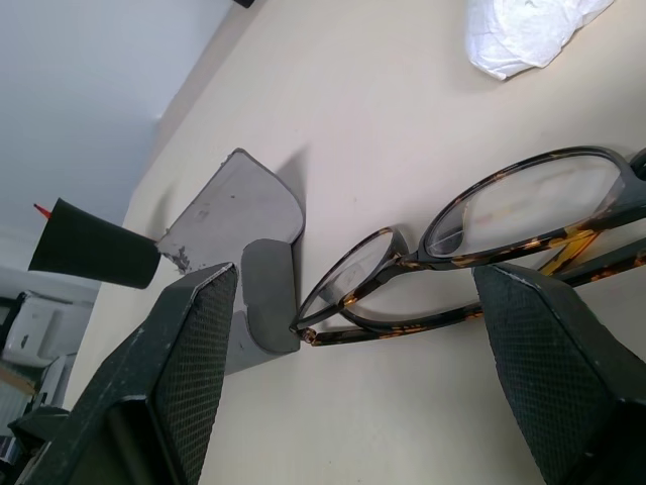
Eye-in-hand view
* **depth at the spot at pixel (575, 350):** 6.2 centimetres
* **closer to viewer the spot at pixel (325, 223) vs the spot at pixel (215, 408):** the spot at pixel (215, 408)
* **measured depth of the spot at pixel (380, 445):** 12.3 centimetres
* **the spot at pixel (553, 33) depth value:** 12.1 centimetres
* **range offset the spot at pixel (345, 446) behind the spot at pixel (448, 430):** 3.0 centimetres
* **point-to-point distance the spot at pixel (448, 430)–the spot at pixel (325, 223):** 11.7 centimetres
* **spatial distance the spot at pixel (575, 350) to the spot at pixel (380, 445):** 7.9 centimetres
